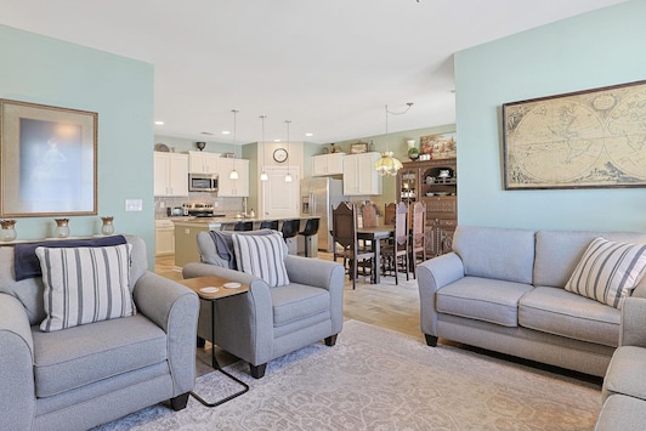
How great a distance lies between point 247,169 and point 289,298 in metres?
6.65

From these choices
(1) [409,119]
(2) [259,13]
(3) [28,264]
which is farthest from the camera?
(1) [409,119]

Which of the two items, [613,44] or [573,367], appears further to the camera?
[613,44]

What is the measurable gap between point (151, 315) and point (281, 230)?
377cm

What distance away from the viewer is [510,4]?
9.09 feet

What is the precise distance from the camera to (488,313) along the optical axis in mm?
2598

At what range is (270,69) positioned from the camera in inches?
157

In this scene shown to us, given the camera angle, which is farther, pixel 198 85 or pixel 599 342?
pixel 198 85

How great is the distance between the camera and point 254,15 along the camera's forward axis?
9.29 ft

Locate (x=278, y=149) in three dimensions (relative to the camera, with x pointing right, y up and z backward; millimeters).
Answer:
(-1100, 1615, -8611)

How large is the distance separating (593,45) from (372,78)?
7.12ft

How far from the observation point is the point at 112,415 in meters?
1.76

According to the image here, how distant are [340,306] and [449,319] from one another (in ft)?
2.82

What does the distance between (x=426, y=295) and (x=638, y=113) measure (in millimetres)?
2141

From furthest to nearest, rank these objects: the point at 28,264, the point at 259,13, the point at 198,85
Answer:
1. the point at 198,85
2. the point at 259,13
3. the point at 28,264

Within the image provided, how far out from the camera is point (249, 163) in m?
8.77

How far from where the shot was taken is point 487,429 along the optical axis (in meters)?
1.89

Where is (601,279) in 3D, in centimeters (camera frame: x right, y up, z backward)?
(182, -42, -241)

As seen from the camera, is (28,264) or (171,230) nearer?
(28,264)

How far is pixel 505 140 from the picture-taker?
3.35m

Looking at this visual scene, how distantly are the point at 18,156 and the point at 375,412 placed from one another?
11.5 ft

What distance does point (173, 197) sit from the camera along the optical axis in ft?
25.6

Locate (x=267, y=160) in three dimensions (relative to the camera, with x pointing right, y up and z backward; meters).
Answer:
(-1.36, 1.34, -8.56)
